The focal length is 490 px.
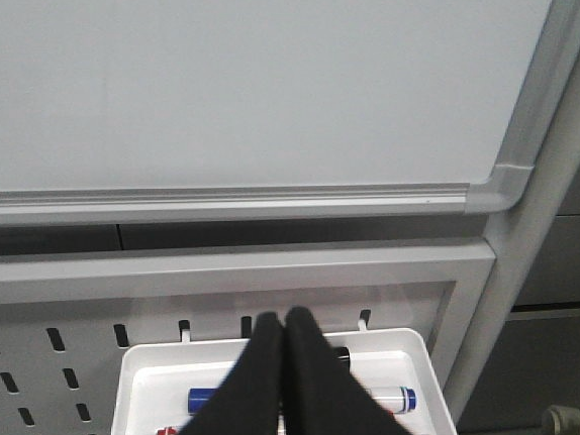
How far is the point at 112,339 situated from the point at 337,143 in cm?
21.1

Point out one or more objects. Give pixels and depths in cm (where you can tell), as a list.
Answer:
- blue cap (205, 399)
- white tray (415, 347): 38.2 cm
- grey post (526, 234): 31.5 cm

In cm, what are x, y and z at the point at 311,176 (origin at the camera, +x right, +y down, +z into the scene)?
(1.3, -2.5, 29.7)

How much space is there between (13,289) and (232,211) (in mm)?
141

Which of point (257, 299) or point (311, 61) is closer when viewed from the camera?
point (311, 61)

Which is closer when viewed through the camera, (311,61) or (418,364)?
(311,61)

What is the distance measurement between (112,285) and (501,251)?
10.12 inches

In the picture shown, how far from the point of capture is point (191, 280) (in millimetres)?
314

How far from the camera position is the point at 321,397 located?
7.7 centimetres

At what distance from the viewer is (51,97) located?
0.817ft

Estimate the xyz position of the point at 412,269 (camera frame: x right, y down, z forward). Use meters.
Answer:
(0.082, 0.035, 0.332)

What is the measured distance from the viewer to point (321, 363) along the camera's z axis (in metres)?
0.09

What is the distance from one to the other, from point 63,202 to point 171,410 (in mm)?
165

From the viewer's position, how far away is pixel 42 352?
34.8 centimetres

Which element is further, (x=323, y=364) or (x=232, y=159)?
(x=232, y=159)

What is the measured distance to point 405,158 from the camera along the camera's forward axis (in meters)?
0.30

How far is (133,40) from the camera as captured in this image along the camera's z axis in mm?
237

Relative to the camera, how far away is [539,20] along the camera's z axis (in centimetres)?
25.9
